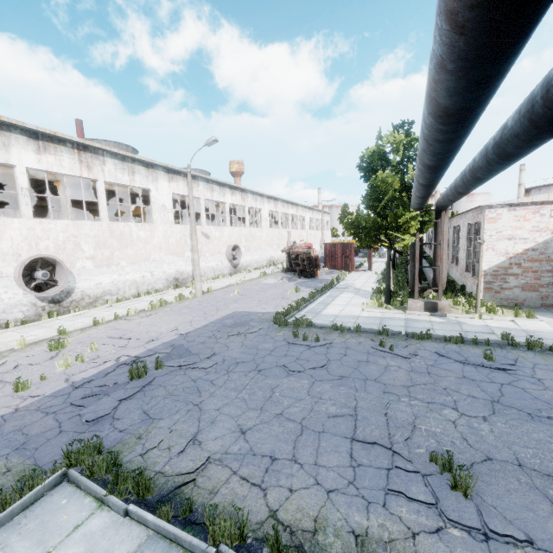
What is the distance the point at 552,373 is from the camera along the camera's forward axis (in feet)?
23.6

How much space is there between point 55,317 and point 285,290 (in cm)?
1381

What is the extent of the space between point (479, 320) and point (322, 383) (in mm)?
8669

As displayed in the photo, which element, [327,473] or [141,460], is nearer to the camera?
[327,473]

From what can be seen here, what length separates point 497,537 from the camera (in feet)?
11.2

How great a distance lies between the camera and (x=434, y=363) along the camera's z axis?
26.5ft

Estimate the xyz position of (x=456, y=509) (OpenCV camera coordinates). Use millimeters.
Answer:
(2445, 3160, 3752)

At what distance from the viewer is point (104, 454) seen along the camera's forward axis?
4668 millimetres

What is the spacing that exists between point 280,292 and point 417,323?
10.0m

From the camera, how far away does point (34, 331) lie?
13.0 m

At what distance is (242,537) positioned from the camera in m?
3.46

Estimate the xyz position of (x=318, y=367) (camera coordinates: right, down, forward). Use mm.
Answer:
(1220, 2653, 8047)

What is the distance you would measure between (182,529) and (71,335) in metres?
11.5

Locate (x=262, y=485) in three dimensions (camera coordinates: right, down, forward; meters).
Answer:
(-0.22, 3.24, 4.30)

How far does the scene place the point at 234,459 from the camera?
4832 mm

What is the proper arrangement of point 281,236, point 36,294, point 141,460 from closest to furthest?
1. point 141,460
2. point 36,294
3. point 281,236

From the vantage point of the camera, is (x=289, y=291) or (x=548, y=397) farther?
(x=289, y=291)

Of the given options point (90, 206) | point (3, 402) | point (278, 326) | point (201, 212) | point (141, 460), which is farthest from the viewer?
point (90, 206)

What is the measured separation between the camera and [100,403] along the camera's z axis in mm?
6688

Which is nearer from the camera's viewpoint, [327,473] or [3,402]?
[327,473]

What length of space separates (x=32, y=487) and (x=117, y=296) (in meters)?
16.2

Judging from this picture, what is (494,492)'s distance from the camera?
4.00 meters

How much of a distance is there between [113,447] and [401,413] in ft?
19.0
